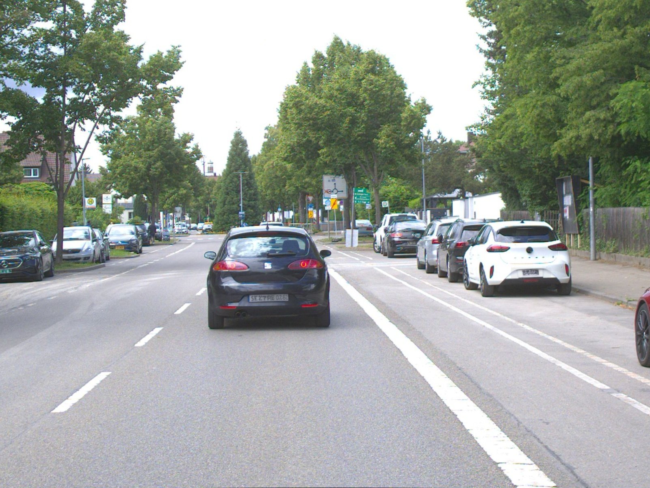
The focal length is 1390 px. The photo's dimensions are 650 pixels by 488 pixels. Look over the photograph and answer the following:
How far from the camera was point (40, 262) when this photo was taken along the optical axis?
40.2 metres

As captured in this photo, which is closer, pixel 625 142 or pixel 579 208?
pixel 625 142

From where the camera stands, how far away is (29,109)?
46.9m

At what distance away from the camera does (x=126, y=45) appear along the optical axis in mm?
48332

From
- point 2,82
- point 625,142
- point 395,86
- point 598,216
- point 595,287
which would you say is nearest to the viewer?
point 595,287

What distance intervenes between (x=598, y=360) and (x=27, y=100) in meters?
34.6

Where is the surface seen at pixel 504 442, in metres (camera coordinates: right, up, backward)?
(1.25, -1.37, -9.70)

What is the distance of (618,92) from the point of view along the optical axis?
34.9 meters

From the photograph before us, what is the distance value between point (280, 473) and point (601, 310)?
1532cm

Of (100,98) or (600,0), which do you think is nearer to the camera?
(600,0)

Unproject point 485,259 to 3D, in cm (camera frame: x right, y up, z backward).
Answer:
(325, -32, -2818)

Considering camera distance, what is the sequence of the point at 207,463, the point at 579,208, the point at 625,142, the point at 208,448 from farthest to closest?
the point at 579,208 → the point at 625,142 → the point at 208,448 → the point at 207,463

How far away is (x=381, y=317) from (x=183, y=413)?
1066 cm

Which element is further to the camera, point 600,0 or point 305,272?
point 600,0

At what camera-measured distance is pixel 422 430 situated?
10.4 meters

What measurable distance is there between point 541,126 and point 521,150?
7.15m

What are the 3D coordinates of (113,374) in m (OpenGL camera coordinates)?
(-2.17, -1.32, -14.25)

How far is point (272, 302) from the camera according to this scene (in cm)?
1852

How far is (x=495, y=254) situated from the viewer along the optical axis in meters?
26.9

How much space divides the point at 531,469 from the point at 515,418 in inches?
91.4

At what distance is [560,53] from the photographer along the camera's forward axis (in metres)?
40.1

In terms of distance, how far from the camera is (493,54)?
61.0m

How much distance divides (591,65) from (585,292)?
9.51m
